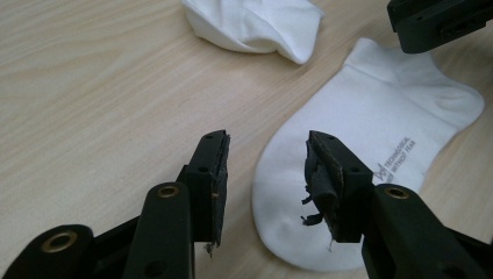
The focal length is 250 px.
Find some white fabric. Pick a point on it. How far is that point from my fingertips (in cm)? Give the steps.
Where the fingertips would meet: pixel (268, 156), depth ≈ 11.4 cm
White fabric: pixel (259, 26), depth ≈ 16.1 cm
Forward = object depth - fingertip depth = 16.1 - 11.4 = 4.7 cm
Right of the fingertips ≈ -0.1 cm
Down from the fingertips ≈ -8.0 cm
Distance = √(forward² + right² + down²) = √(4.7² + (-0.1)² + (-8.0)²) = 9.3 cm
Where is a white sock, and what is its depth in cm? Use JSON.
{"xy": [394, 108], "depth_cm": 17.1}
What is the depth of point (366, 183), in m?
0.06
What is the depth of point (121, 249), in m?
0.07
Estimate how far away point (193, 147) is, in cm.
14.0
